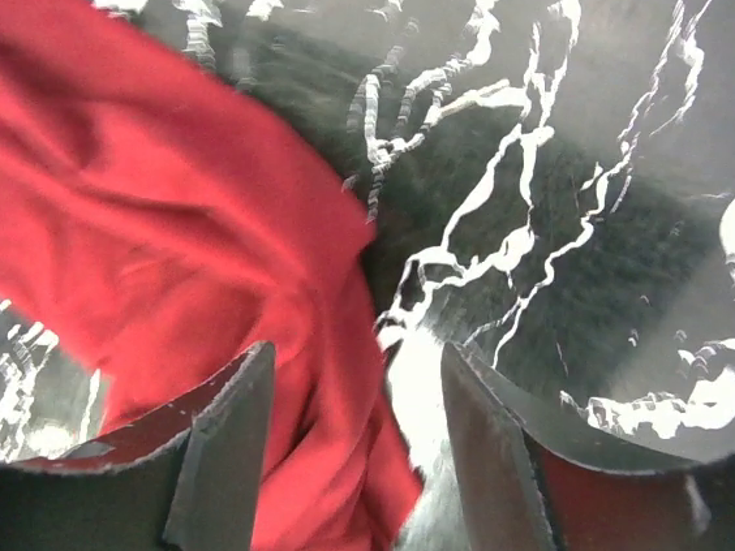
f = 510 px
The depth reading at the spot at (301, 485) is 200 millimeters.
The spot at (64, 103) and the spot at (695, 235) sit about 285 millimeters from each other.
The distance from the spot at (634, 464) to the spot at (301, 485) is 160 millimeters.
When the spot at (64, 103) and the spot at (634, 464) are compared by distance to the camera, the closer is the spot at (634, 464).
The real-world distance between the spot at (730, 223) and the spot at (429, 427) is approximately 155 millimeters.
